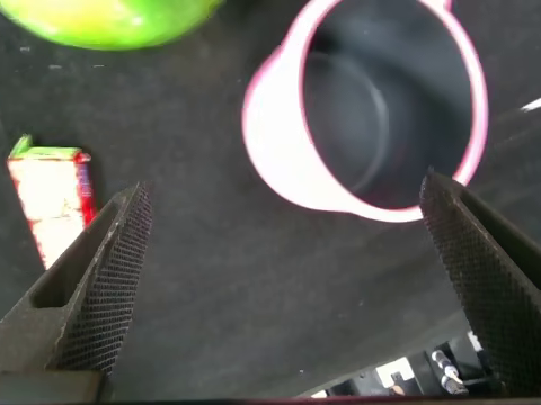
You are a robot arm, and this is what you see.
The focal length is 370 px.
Question: In three-dimensional space, how far apart are the small red-and-white packet located at (54, 203) and the green apple located at (105, 17)? Use cm. Roughly is fine.
Answer: Straight-line distance, the small red-and-white packet located at (54, 203) to the green apple located at (105, 17): 11cm.

Question: What's the camera depth reading for the green apple located at (105, 17)? Use cm. Roughly is fine.
Answer: As far as I can tell, the green apple located at (105, 17) is 11cm from the camera.

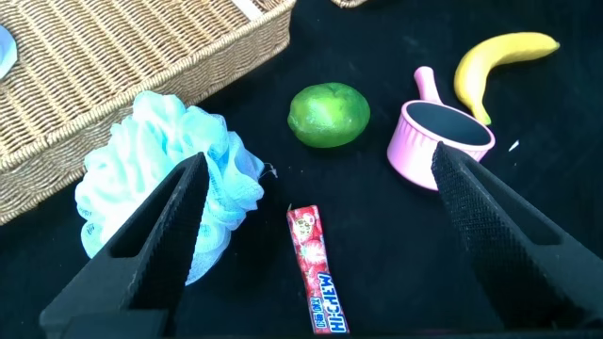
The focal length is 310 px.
Question: In three-dimensional space, how far apart are pixel (40, 109) and the black counter located at (396, 273)? Use cm. Roughly is fine.
Answer: Straight-line distance, pixel (40, 109) to the black counter located at (396, 273): 38cm.

Question: What's the camera depth reading for the black counter located at (396, 273)? Use cm. Roughly is fine.
Answer: As far as I can tell, the black counter located at (396, 273) is 29cm from the camera.

